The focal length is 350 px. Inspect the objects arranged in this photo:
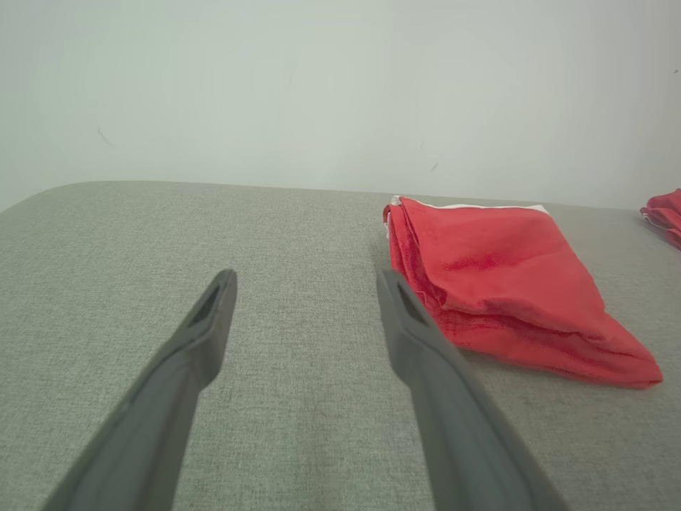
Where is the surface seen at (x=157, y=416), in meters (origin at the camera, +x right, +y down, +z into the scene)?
(-0.034, 0.030, 0.058)

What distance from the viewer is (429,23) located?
0.546 m

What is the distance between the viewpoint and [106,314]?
0.729 feet

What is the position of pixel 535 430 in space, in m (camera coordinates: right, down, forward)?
(0.114, 0.102, 0.202)

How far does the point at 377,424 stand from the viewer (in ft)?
0.622

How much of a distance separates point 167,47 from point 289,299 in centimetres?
49.2

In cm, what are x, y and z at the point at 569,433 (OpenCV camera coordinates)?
(13.4, 10.4, 20.3)

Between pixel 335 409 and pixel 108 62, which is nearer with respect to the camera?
pixel 335 409

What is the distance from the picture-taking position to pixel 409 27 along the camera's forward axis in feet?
1.792

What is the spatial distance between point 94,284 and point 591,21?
0.782 metres

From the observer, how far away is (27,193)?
1.855 feet

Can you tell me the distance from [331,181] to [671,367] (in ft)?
1.694

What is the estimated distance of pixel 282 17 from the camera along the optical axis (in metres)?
0.515

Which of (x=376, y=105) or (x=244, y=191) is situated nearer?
(x=244, y=191)

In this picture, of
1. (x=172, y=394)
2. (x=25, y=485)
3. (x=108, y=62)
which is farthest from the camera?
(x=108, y=62)

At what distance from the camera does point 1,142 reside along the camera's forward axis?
52.1 centimetres

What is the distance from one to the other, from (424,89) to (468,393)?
617 mm

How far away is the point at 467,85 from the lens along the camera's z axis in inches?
23.57

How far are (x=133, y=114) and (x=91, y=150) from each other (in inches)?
4.06

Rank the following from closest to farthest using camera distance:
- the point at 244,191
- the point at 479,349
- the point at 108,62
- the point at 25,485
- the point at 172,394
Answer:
the point at 172,394, the point at 25,485, the point at 479,349, the point at 244,191, the point at 108,62

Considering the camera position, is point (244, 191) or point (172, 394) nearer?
point (172, 394)

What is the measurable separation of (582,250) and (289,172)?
0.451m

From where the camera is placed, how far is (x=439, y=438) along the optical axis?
0.067 metres
